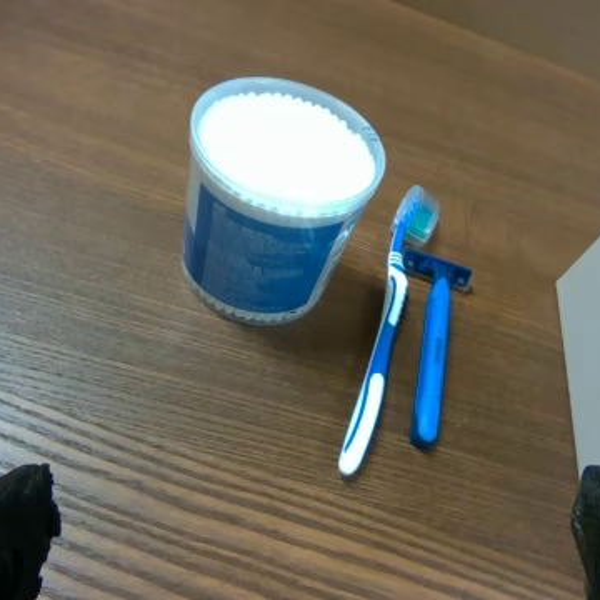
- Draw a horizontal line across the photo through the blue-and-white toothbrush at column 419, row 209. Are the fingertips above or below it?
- Below.
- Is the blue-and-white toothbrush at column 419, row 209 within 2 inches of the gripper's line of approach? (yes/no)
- No.
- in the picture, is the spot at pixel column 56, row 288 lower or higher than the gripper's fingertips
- Higher.
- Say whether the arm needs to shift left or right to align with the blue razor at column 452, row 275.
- Right.
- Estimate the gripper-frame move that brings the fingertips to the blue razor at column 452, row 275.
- Right by 0.076 meters, down by 0.050 meters and forward by 0.211 meters.
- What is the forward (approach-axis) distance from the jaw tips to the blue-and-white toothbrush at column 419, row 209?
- 0.254 meters.
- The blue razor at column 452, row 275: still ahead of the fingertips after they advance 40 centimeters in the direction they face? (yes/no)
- No.
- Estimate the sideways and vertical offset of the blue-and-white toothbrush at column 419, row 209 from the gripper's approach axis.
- Right by 0.062 meters and down by 0.024 meters.
